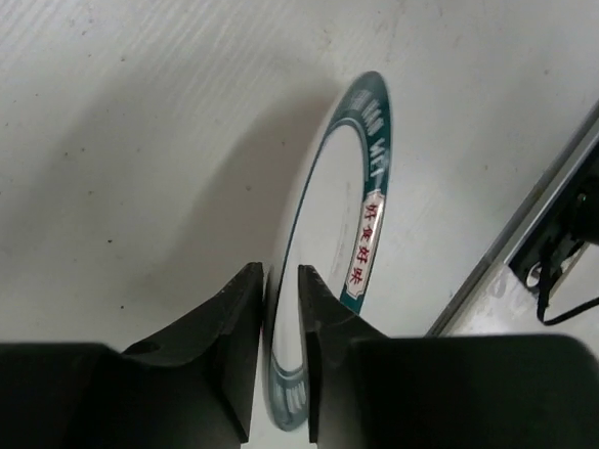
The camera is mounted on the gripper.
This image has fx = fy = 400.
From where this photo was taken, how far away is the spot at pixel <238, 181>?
Approximately 22.2 cm
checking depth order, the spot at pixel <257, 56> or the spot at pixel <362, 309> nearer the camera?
The spot at pixel <257, 56>
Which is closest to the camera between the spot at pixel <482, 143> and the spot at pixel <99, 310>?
The spot at pixel <99, 310>
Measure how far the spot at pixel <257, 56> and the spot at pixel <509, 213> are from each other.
Approximately 28.0 cm
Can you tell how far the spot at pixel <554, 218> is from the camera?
Approximately 38.8 cm
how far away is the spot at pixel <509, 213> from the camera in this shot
Approximately 36.8 cm
